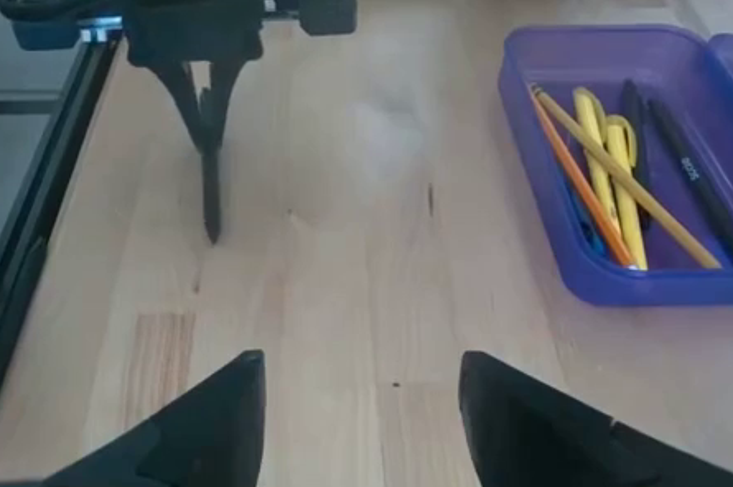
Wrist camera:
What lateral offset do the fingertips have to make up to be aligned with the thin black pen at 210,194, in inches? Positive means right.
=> -3.1
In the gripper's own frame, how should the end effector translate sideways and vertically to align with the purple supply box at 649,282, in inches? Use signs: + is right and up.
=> [5.9, -1.2]
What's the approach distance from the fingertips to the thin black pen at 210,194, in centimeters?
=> 23.2
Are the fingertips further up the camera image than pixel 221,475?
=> yes
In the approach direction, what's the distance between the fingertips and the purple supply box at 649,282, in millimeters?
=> 150
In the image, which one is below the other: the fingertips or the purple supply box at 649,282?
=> the fingertips
